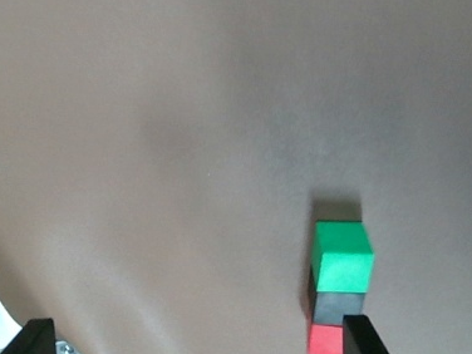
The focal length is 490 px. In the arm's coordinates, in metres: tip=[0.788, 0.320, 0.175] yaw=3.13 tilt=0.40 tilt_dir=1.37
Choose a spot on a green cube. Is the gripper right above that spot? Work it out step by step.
Green cube: pixel (342, 249)
Where the gripper would land: (232, 109)
Offset right in the image ≈ 0.075 m
Offset up in the image ≈ -0.086 m
Image right, in the arm's axes = (cos(yaw), sin(yaw)) = (cos(3.13), sin(3.13)) = (-1.000, 0.012)
Image up, in the arm's axes = (-sin(yaw), cos(yaw)) = (-0.012, -1.000)
Move = offset right × image right + offset up × image up = 0.075 × (-1.000, 0.012) + (-0.086) × (-0.012, -1.000) = (-0.074, 0.087) m
Target = tip + move = (0.788, 0.320) + (-0.074, 0.087) = (0.714, 0.407) m
Distance to move = √((-0.074)² + 0.087²) = 0.114 m
Lined up (within 0.02 m)? 0.114 ≥ 0.02, so no
